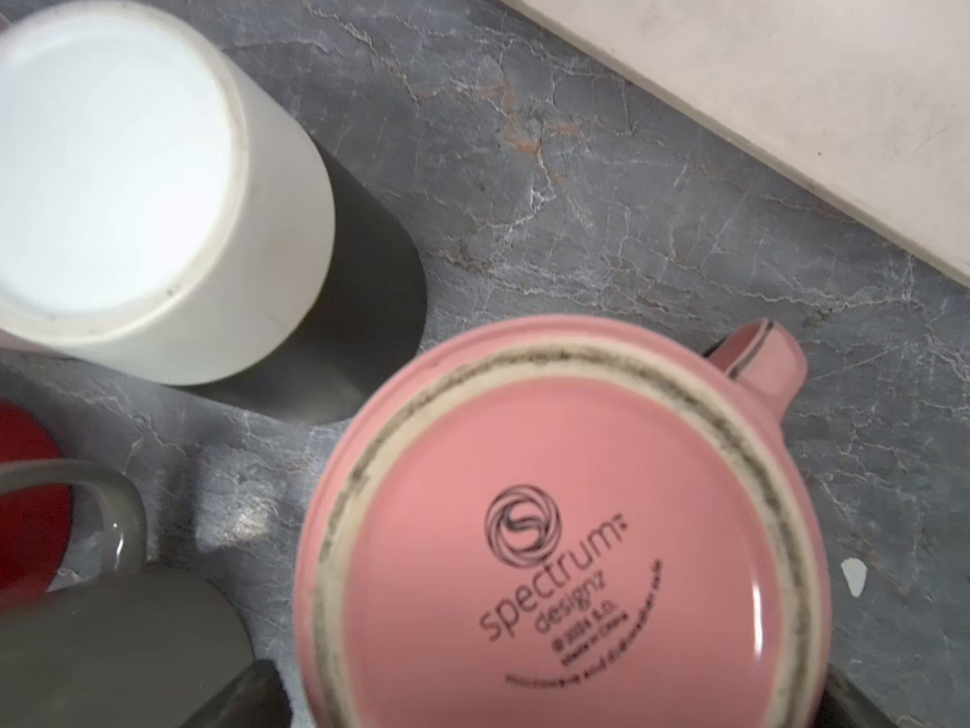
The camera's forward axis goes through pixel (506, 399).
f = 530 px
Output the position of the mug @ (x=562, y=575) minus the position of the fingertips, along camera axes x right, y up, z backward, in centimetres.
0.5, 2.5, 1.6
